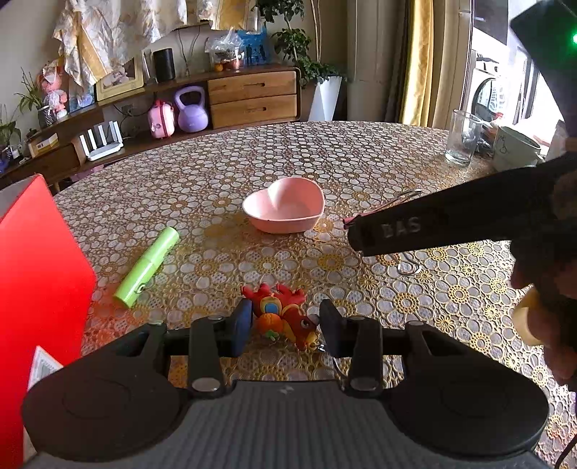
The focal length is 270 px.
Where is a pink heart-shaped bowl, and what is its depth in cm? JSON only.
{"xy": [291, 206], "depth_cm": 26.1}
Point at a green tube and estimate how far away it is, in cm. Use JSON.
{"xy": [149, 262], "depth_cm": 19.3}
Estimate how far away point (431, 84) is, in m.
1.28
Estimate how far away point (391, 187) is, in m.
0.29
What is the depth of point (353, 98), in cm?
157.5
